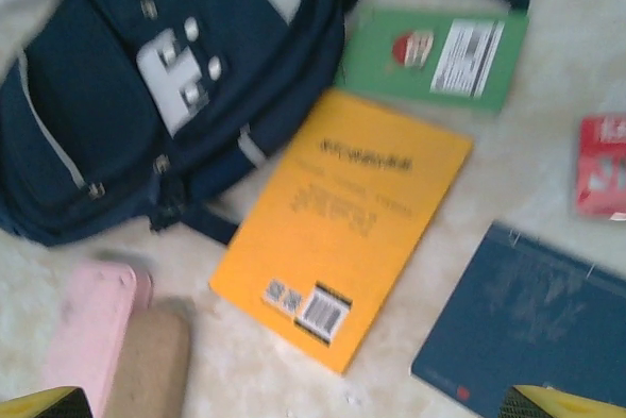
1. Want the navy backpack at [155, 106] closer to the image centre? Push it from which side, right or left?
Left.
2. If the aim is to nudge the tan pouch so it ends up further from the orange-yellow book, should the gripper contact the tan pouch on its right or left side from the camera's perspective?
Right.
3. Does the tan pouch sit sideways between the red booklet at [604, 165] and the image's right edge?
No.
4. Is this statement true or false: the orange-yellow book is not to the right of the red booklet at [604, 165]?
True.
